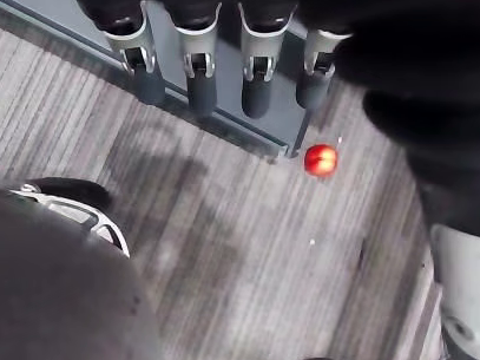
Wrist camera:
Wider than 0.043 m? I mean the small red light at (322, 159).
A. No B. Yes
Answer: B
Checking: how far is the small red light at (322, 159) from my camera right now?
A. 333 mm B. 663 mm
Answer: B
